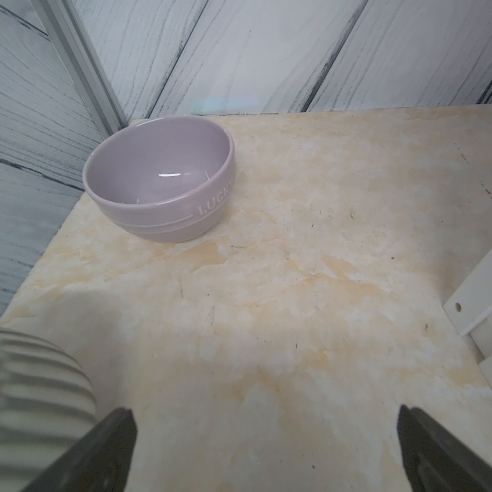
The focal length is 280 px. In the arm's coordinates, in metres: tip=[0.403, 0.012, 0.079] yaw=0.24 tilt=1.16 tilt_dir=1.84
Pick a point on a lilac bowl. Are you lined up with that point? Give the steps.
Lilac bowl: at (160, 171)
Spot straight below the gripper: (266, 445)
Error right in the image ≈ -0.093 m
Error up in the image ≈ 0.203 m
Image right, in the arm's axes = (cos(yaw), sin(yaw)) = (cos(0.24), sin(0.24)) = (0.971, 0.238)
Image up, in the arm's axes = (-sin(yaw), cos(yaw)) = (-0.238, 0.971)
Move = error right * image right + error up * image up = -0.093 * (0.971, 0.238) + 0.203 * (-0.238, 0.971) = (-0.139, 0.175) m
New position = tip + move = (0.403, 0.012) + (-0.139, 0.175) = (0.264, 0.187) m
Distance to move = sqrt((-0.139)^2 + 0.175^2) = 0.223 m
Lined up (within 0.02 m)? 0.223 >= 0.02, so no
